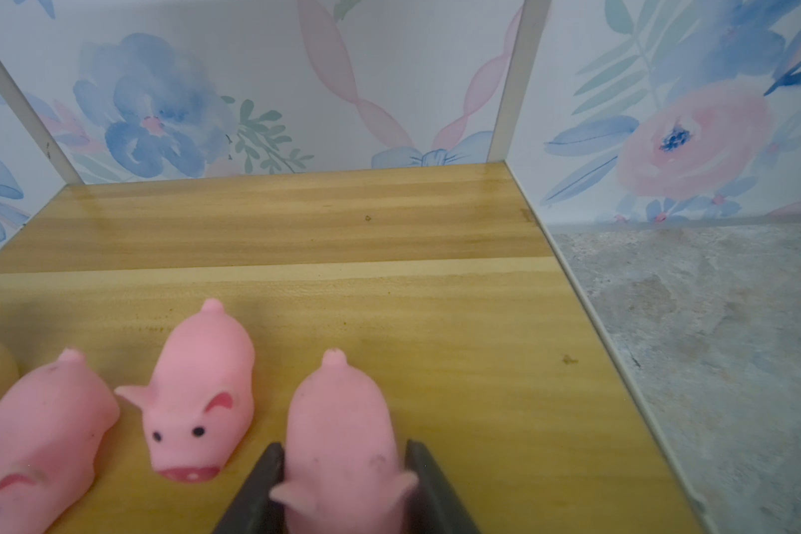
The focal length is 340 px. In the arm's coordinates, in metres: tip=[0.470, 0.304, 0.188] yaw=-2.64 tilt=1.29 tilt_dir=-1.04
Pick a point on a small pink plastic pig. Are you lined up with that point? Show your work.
Small pink plastic pig: pixel (346, 486)
Spot straight below the gripper: (352, 461)
Offset right in the image ≈ 0.001 m
Offset up in the image ≈ -0.011 m
Image right, in the arm's axes = (cos(yaw), sin(yaw)) = (cos(-2.64), sin(-2.64)) = (-0.877, -0.481)
Image up, in the arm's axes = (-sin(yaw), cos(yaw)) = (0.481, -0.877)
Move = offset right × image right + offset up × image up = 0.001 × (-0.877, -0.481) + (-0.011) × (0.481, -0.877) = (-0.006, 0.009) m
Target = tip + move = (0.470, 0.304) + (-0.006, 0.009) = (0.464, 0.313) m
Distance to move = √((-0.006)² + 0.009²) = 0.011 m
Lined up (within 0.02 m)? 0.011 < 0.02, so yes
